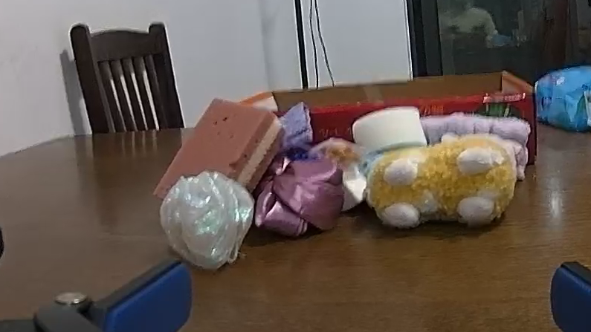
required jaw opening for the yellow plush at x=460, y=177 - 0.052 m
the yellow plush at x=460, y=177 length - 0.100 m
3D dist the purple satin scrunchie at x=299, y=194 to the yellow plush at x=460, y=177 - 0.110 m
